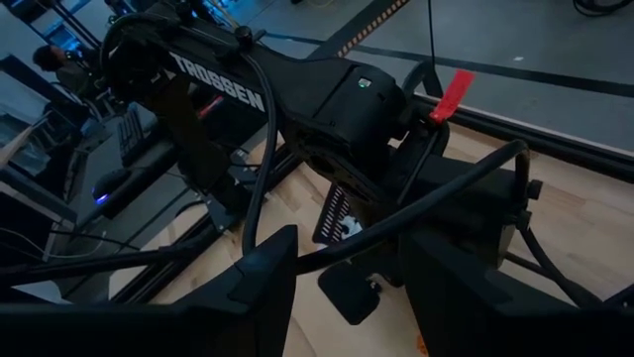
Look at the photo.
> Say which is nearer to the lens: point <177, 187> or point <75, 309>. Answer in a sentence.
Pretty sure it's point <75, 309>.
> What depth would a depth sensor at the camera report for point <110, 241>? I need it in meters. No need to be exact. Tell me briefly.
2.5 m from the camera.
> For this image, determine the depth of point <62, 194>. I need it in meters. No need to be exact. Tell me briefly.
Around 3.5 m.
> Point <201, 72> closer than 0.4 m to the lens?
Yes.
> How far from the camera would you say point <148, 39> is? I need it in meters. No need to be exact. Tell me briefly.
About 0.3 m.
